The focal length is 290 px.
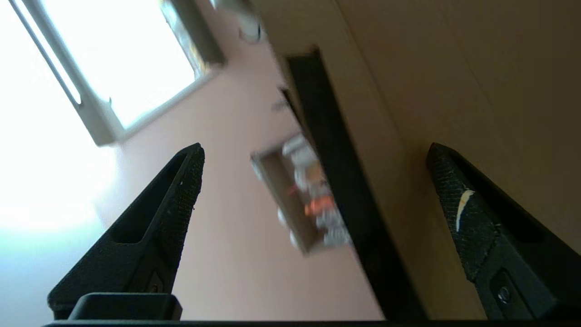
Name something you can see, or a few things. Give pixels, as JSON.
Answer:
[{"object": "lid", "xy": [454, 68]}]

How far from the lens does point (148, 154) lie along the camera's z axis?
1.695 meters
